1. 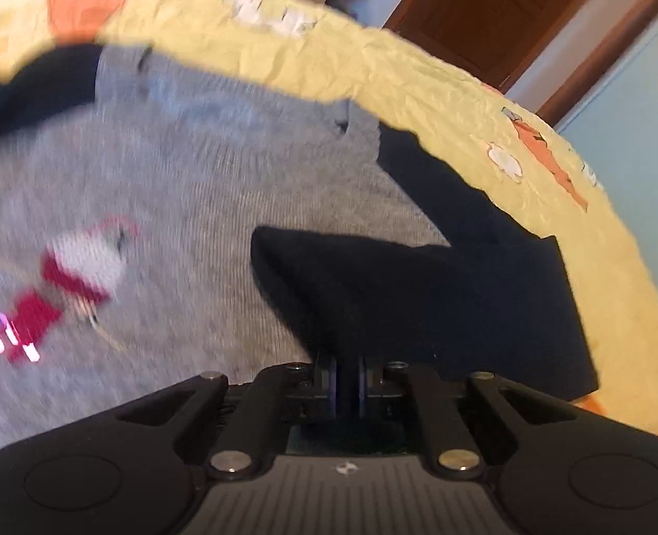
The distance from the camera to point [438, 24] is 179 cm.
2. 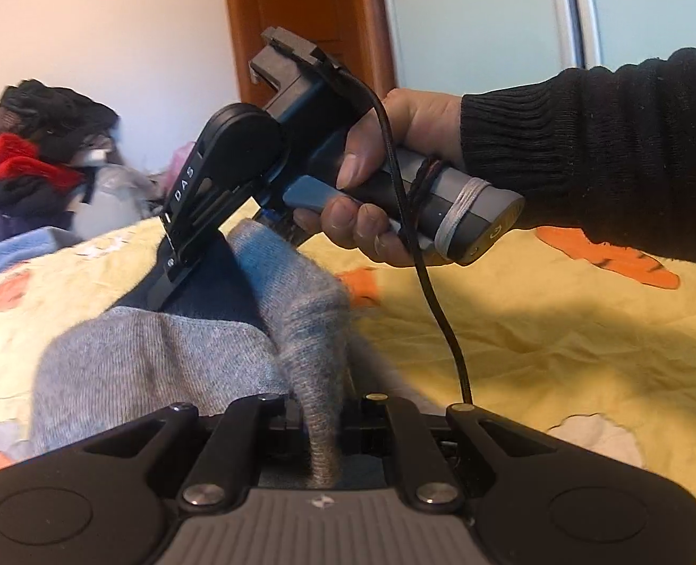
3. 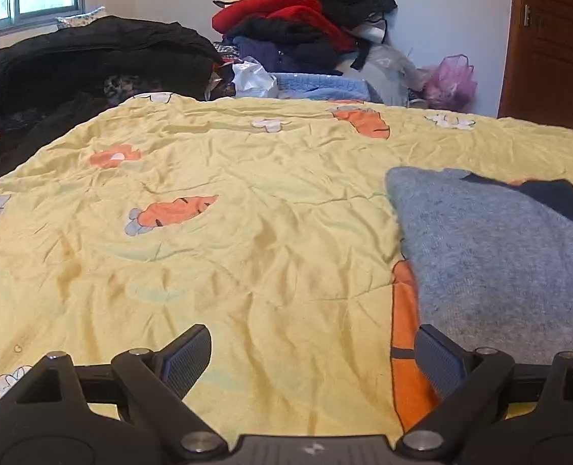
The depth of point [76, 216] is 34 cm.
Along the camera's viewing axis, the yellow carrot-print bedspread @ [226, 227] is 33 cm out.
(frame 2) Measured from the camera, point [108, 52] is 172 cm away.
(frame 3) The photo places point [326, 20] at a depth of 160 cm.
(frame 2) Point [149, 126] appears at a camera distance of 201 cm.
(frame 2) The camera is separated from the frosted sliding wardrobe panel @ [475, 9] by 86 cm.
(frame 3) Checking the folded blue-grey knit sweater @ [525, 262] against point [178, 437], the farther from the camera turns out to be the folded blue-grey knit sweater @ [525, 262].
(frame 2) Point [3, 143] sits 113 cm from the camera.
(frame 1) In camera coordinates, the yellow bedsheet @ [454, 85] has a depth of 42 cm.
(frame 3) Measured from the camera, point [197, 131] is 56 cm away.
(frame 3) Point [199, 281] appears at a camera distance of 26 cm.
